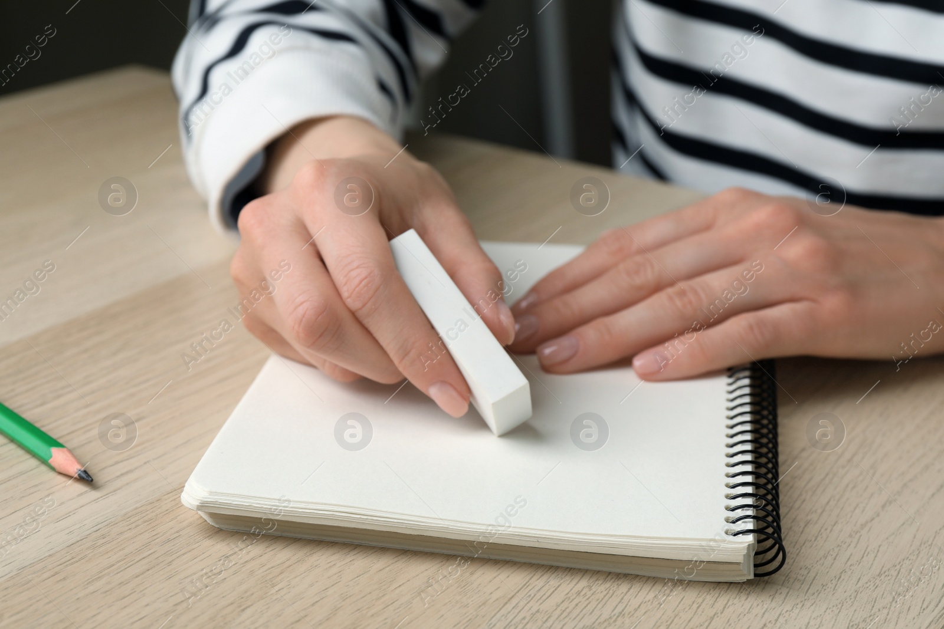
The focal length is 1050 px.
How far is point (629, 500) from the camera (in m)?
0.265
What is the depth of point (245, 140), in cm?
37.2
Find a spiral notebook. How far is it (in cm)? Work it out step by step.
Location: (521, 479)
Opposite edges: (205, 455), (776, 474)
Apparent size = √((776 - 205)² + (474 - 455)²) = 571 px
Real size ≈ 14.9 cm
Depth = focal length · real size / apparent size = 1050 · 14.9 / 571 = 27.4 cm
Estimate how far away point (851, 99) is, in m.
0.410
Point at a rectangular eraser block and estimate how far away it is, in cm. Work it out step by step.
Location: (464, 336)
Opposite edges: (399, 235), (520, 424)
Apparent size = √((520 - 399)² + (424 - 235)²) = 224 px
Real size ≈ 6.1 cm
Depth = focal length · real size / apparent size = 1050 · 6.1 / 224 = 28.6 cm
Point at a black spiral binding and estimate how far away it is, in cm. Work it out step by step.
Location: (755, 462)
Opposite edges: (750, 364), (763, 575)
Apparent size = √((763 - 750)² + (575 - 364)²) = 211 px
Real size ≈ 5.7 cm
Depth = focal length · real size / apparent size = 1050 · 5.7 / 211 = 28.4 cm
